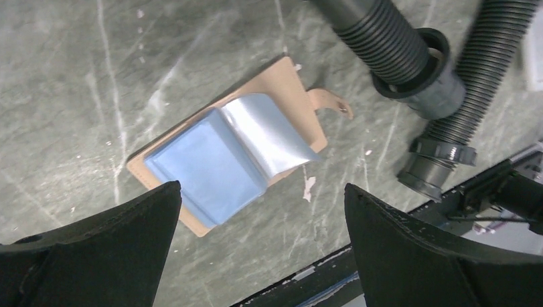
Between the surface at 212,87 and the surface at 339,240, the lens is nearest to the surface at 212,87.
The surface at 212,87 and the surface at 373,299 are nineteen centimetres apart.
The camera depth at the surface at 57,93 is nineteen centimetres.
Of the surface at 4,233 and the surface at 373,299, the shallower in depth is the surface at 373,299.
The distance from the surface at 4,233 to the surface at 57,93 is twelve centimetres.
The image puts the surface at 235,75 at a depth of twenty-four centimetres.
